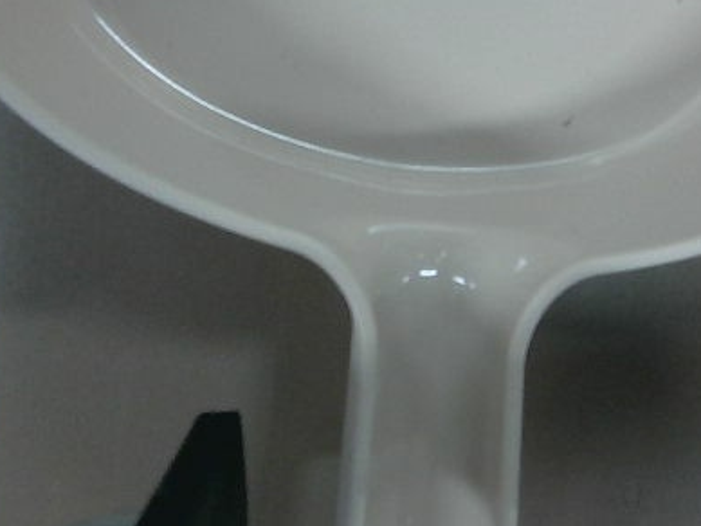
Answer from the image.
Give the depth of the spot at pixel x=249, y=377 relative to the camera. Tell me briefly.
Looking through the camera, the spot at pixel x=249, y=377 is about 8.6 inches away.
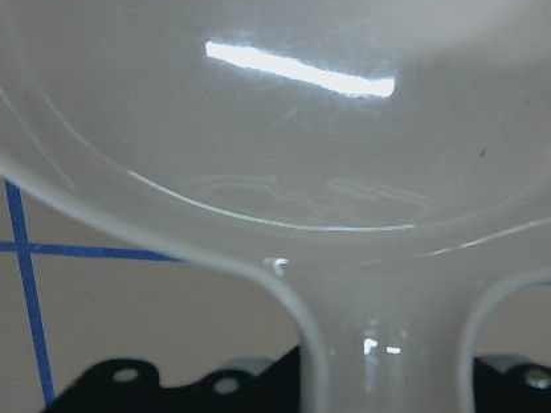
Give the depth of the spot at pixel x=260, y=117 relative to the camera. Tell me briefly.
Looking through the camera, the spot at pixel x=260, y=117 is about 8.2 inches away.
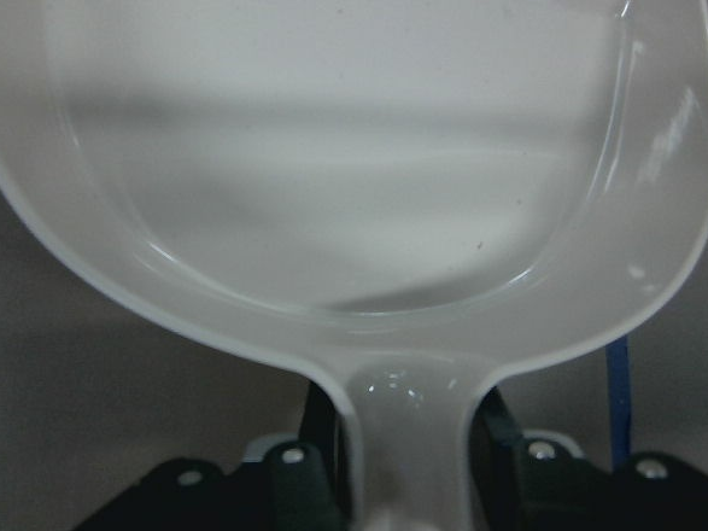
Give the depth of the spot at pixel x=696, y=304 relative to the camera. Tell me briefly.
Looking through the camera, the spot at pixel x=696, y=304 is about 9.3 inches away.
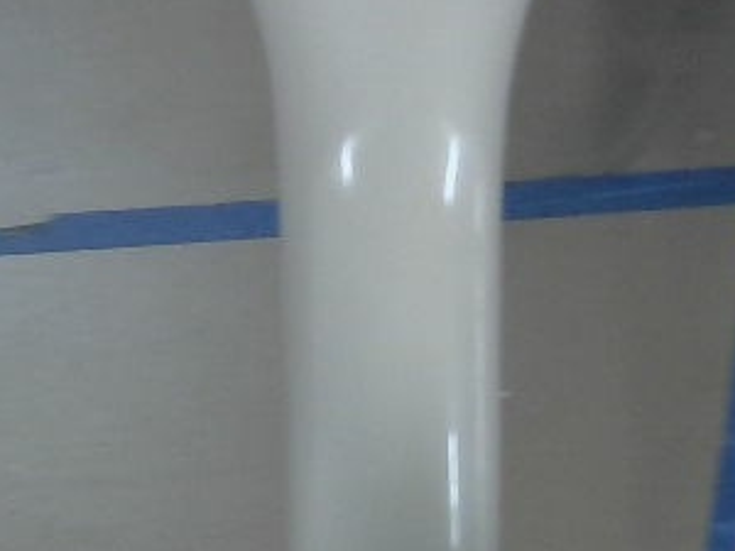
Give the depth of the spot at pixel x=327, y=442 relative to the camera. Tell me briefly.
Looking through the camera, the spot at pixel x=327, y=442 is about 4.7 inches away.
